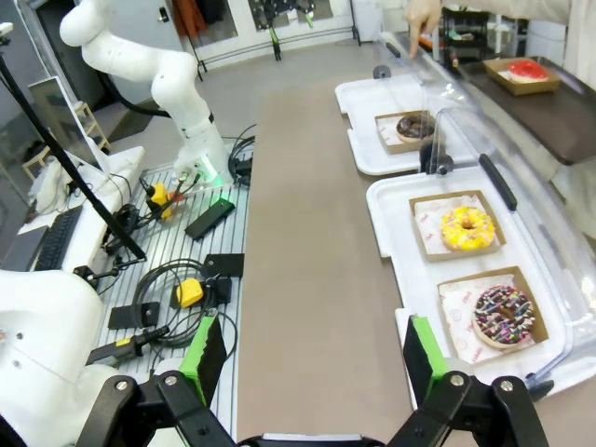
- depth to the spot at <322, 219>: 0.641 metres
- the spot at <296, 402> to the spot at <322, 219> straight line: 0.342 metres
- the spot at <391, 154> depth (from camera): 0.715 metres
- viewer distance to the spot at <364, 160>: 0.705 metres
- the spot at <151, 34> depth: 3.317 metres
